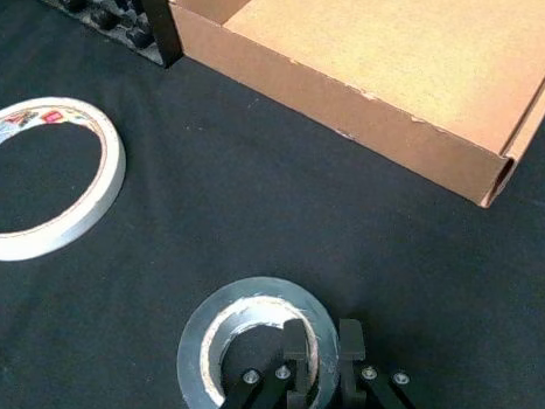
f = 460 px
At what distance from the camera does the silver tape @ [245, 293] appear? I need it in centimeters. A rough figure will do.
about 19 cm
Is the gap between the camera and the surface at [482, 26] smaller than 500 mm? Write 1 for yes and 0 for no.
1
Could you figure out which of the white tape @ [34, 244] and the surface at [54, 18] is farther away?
the surface at [54, 18]
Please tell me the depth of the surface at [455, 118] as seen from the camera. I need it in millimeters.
about 242 mm
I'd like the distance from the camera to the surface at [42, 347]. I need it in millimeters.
about 202 mm
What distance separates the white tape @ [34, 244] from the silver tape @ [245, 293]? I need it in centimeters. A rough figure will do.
about 11 cm
